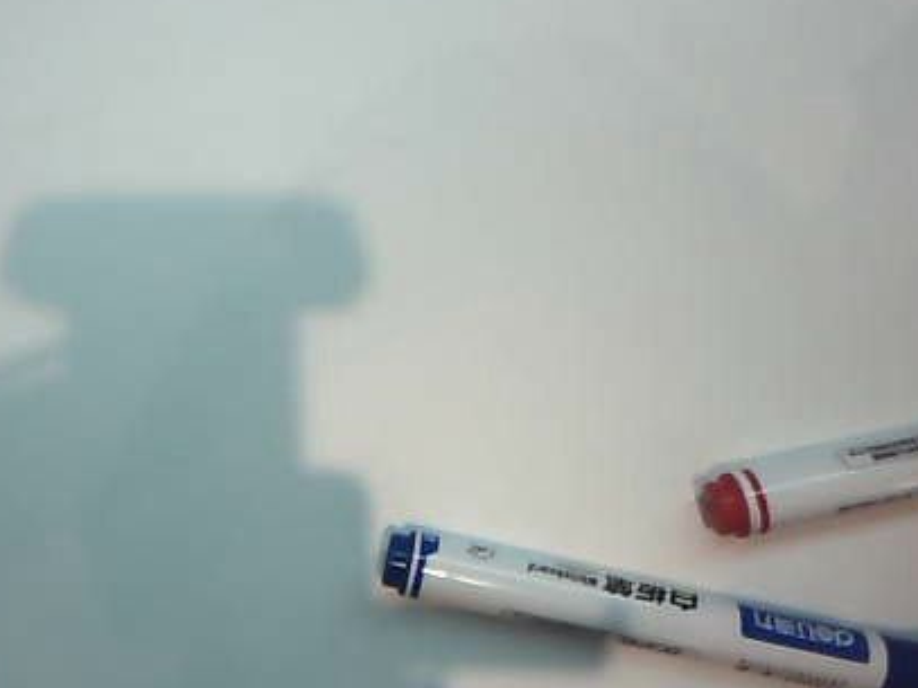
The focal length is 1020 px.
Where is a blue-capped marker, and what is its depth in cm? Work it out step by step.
Pixel: (436, 567)
Edge pixels: (694, 656), (708, 592)
Span in pixels = √((708 - 694)² + (656 - 592)²) = 66 px
Real span ≈ 1.5 cm
Depth = focal length × real span / span in pixels = 1020 × 1.5 / 66 = 23.2 cm
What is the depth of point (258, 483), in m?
0.251
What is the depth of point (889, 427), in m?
0.243
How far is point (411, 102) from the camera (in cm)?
25.3
